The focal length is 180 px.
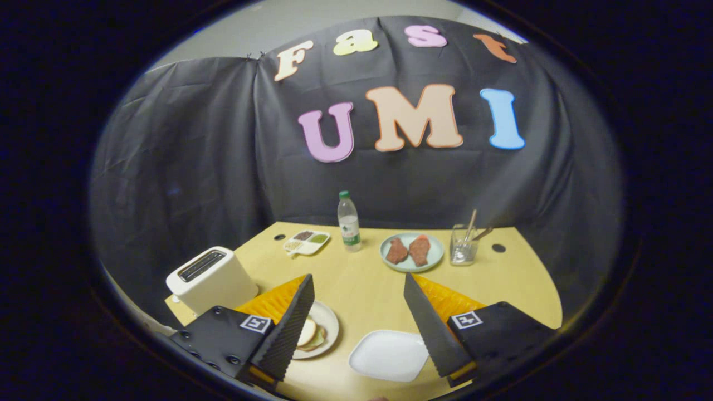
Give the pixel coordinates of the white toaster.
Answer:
(211, 278)

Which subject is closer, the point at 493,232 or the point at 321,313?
the point at 321,313

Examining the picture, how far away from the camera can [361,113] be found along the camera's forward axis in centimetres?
64.8

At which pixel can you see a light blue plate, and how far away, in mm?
(431,256), 520 mm

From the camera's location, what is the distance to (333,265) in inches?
21.38

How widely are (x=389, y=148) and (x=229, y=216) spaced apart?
90.4cm

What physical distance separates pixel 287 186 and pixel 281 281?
612mm

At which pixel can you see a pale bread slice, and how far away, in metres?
(306, 332), 0.269 metres

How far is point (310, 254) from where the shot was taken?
605 millimetres

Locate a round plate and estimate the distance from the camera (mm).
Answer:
[328, 320], 319 mm

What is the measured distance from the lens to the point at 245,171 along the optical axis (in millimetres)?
840

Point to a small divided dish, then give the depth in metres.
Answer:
(306,242), 0.661 metres

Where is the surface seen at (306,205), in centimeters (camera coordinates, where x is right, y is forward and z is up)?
(-29.0, 92.7, 1.5)

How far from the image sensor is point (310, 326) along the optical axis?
28.9cm

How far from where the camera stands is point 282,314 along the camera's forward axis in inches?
3.08

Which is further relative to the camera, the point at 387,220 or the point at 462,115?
the point at 387,220

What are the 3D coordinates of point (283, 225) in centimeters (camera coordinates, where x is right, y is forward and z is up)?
(-39.9, 87.0, -10.6)

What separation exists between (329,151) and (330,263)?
21.02 inches

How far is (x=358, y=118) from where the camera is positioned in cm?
66.1

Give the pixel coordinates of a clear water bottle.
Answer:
(348, 223)

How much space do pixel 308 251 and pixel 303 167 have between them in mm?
473

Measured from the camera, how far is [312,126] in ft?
2.42
